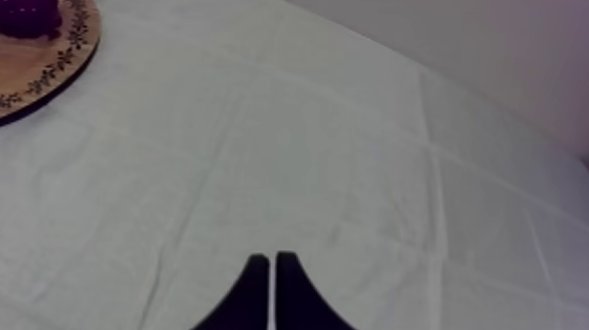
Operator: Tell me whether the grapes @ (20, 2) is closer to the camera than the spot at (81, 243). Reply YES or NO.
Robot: NO
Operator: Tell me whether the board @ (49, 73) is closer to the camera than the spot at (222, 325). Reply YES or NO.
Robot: NO
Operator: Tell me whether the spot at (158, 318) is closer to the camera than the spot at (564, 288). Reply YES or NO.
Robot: YES
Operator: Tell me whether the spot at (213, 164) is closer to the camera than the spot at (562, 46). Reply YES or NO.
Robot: YES
